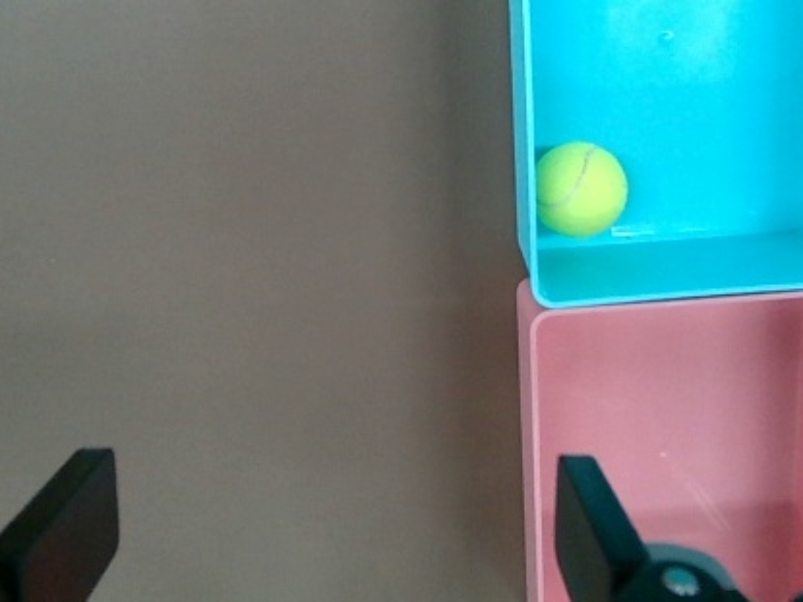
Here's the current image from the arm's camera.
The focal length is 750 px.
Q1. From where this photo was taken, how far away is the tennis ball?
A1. about 499 millimetres

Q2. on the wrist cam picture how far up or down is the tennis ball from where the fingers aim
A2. up by 30 millimetres

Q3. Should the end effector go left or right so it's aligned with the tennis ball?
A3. right

